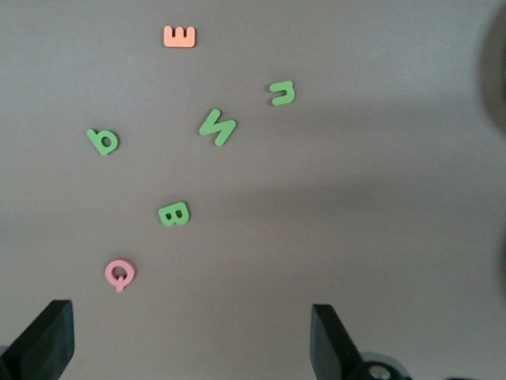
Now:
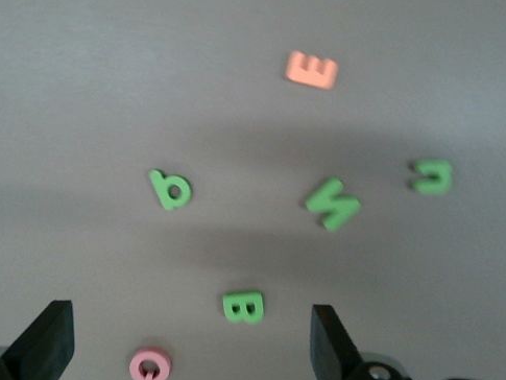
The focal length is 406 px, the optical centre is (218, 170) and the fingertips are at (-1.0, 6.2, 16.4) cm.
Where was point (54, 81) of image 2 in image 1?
[7, 82]
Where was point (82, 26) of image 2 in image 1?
[17, 40]
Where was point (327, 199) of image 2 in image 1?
[213, 125]
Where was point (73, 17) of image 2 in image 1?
[9, 35]
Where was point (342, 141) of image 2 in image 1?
[214, 81]
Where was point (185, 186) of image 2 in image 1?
[112, 136]
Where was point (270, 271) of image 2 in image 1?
[187, 185]
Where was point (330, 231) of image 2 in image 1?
[219, 146]
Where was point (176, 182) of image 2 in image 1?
[106, 134]
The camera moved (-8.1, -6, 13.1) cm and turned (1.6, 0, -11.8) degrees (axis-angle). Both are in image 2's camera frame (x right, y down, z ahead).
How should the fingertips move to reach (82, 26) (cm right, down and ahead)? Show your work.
Same point in image 1: (17, 40)
Lens distortion: small, but the point shifts too little to triangulate reliably
Estimated depth ≈ 29.8 cm
Right of the camera = (x − centre x) × depth ÷ focal length = (82 − 218) × 29.8 ÷ 406 = -10.0 cm
Down from the camera = (y − centre y) × depth ÷ focal length = (26 − 170) × 29.8 ÷ 406 = -10.6 cm
From the fingertips = (right, down, depth) − fingertips = (-10.0, -10.6, 29.8) − (-1.0, 6.2, 16.4) = (-9.0, -16.8, 13.4) cm
Between the fingers? no
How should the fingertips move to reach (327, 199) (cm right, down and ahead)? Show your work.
Same point in image 1: (213, 125)
Lens distortion: small
Without the rotation = (213, 125) rotated by (-1.6, 0, 11.8) degrees = (221, 136)
Shift in x = 221 − 327 = -106 px
Pixels from centre = 221 − 218 = 3 px
Depth = (focal length × move right − pixels from centre × move ahead) ÷ shift = (406 × (-8.1) − 3 × 13.1) ÷ (-106) = (-3288.6 − 39.3) ÷ (-106) = -3327.9 ÷ (-106) = 31.4 cm
Right of the camera = (x − centre x) × depth ÷ focal length = (327 − 218) × 31.4 ÷ 406 = 8.4 cm
Down from the camera = (y − centre y) × depth ÷ focal length = (199 − 170) × 31.4 ÷ 406 = 2.2 cm
From the fingertips = (right, down, depth) − fingertips = (8.4, 2.2, 31.4) − (-1.0, 6.2, 16.4) = (9.4, -4.0, 15.0) cm
Between the fingers? no
